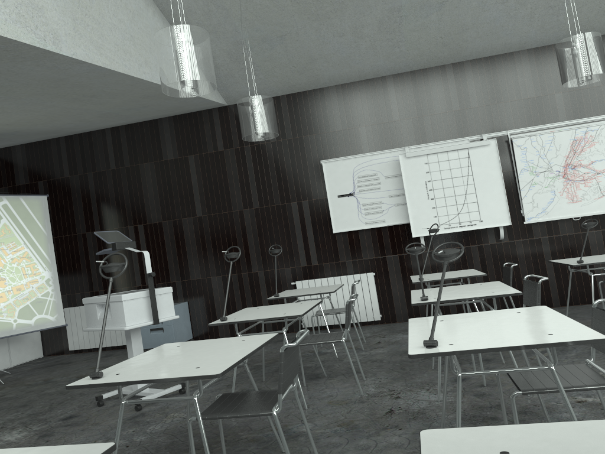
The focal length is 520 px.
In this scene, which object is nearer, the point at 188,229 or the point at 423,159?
the point at 423,159

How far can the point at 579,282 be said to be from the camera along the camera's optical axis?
21.0 ft

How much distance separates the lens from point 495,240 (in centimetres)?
661

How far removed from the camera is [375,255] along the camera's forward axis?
6911mm

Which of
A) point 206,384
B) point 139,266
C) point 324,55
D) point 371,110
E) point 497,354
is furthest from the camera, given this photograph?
point 139,266

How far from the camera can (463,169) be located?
6507 millimetres

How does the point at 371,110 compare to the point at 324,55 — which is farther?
the point at 371,110

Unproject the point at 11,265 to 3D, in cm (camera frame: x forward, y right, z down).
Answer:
(664, -369, 48)

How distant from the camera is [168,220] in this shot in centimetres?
751

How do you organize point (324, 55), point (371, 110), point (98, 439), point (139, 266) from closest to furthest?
1. point (98, 439)
2. point (324, 55)
3. point (371, 110)
4. point (139, 266)

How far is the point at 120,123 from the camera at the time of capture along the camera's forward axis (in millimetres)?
7495

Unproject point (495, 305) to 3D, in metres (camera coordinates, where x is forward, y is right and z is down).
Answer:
(3.49, 1.29, 0.52)

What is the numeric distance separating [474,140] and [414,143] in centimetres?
75

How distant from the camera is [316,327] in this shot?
7.07 metres

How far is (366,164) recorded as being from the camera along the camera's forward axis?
6939 millimetres

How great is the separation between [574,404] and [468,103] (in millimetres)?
4559

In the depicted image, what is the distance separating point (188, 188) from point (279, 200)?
53.1 inches

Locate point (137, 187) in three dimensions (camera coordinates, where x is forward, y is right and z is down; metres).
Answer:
(7.63, -2.40, -0.57)

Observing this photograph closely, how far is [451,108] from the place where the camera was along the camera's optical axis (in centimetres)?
680

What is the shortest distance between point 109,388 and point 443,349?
163 inches

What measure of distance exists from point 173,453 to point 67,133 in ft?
19.4

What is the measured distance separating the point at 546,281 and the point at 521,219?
2.69 ft
